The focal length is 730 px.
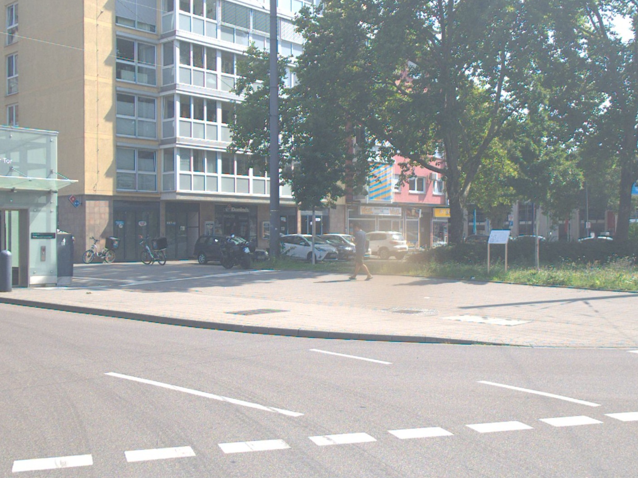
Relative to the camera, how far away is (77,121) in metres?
36.4

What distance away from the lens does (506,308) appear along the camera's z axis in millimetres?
14744

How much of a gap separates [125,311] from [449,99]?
2474 cm

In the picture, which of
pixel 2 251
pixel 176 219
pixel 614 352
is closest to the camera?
pixel 614 352

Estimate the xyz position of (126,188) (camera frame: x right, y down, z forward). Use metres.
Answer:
(-9.98, -2.48, 37.92)

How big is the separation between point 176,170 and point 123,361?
101ft

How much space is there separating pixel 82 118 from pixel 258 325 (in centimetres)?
2721

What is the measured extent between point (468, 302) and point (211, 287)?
24.0ft

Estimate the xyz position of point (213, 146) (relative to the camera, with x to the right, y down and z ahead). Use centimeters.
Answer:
(-580, -487, 4023)

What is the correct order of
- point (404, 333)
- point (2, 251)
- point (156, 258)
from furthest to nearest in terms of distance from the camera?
point (156, 258)
point (2, 251)
point (404, 333)

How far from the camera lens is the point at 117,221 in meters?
37.5

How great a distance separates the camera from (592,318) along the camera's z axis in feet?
44.3

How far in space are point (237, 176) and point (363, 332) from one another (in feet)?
103

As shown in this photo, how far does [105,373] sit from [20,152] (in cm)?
1430

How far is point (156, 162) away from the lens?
129 ft

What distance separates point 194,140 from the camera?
39272mm

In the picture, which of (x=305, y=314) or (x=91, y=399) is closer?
(x=91, y=399)

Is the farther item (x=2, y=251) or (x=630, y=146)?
(x=630, y=146)

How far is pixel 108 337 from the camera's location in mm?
10727

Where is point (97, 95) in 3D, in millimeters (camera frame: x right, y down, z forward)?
(-11060, -6879, 36447)

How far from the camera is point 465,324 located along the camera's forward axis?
1229 centimetres

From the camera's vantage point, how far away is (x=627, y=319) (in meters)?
13.5

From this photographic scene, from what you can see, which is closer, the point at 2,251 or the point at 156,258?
the point at 2,251
